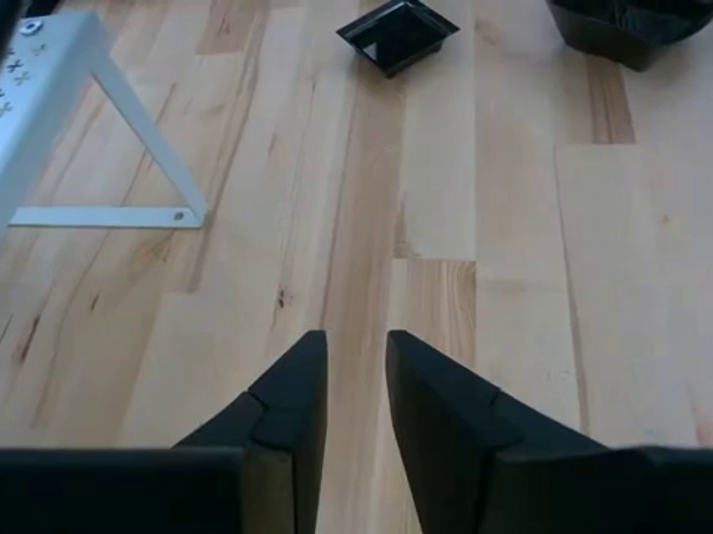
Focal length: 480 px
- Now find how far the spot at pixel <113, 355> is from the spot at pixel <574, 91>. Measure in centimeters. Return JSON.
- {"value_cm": 31.9}
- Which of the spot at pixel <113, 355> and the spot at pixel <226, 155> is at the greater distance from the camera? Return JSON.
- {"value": "spot at pixel <226, 155>"}
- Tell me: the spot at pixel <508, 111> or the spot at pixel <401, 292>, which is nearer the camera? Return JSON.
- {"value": "spot at pixel <401, 292>"}
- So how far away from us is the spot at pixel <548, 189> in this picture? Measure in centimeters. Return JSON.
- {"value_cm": 27.8}
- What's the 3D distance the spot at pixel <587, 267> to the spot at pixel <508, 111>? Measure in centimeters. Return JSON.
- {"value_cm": 11.5}
